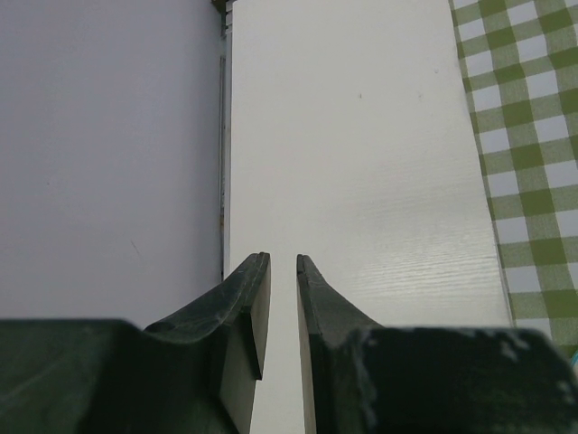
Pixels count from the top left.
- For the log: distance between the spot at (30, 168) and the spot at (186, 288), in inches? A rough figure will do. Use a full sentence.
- The distance separating the spot at (30, 168) and the spot at (186, 288) is roughly 9 inches.
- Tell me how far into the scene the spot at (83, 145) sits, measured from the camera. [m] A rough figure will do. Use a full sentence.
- From where the picture was taken, the spot at (83, 145) is about 0.35 metres away.
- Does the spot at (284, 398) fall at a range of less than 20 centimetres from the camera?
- No
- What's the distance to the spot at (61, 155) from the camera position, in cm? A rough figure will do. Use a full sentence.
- From the lens, the spot at (61, 155) is about 33 centimetres away.
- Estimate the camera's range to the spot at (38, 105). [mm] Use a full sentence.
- From where the picture was taken, the spot at (38, 105) is about 316 millimetres away.
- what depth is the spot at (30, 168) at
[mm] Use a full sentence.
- From the viewpoint of this photo, the spot at (30, 168) is 301 millimetres away.
